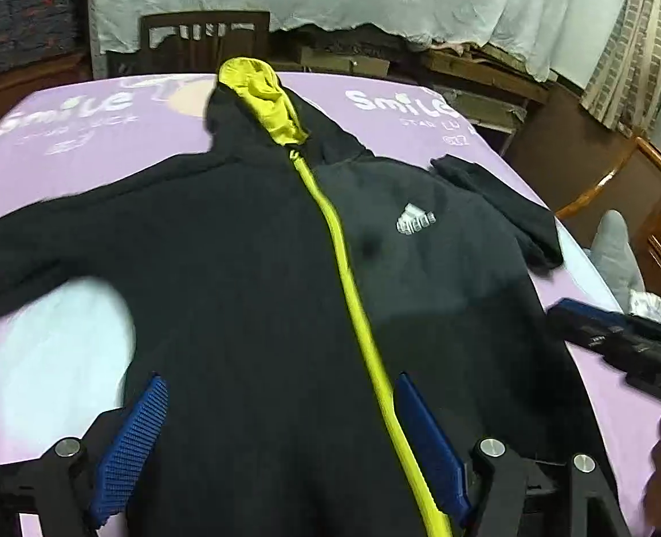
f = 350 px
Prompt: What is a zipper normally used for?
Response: Fastening clothes or bags

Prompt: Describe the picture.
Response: A black zip-up top with yellow-green trim lies spread on a light purple tablecloth, with blue-padded grippers in front of it and furniture in the background.

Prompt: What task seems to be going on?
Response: Folding or arranging a garment

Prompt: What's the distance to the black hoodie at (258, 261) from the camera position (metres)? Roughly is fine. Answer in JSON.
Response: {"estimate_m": 0.27}

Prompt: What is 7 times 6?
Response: 7 times 6 is 42.

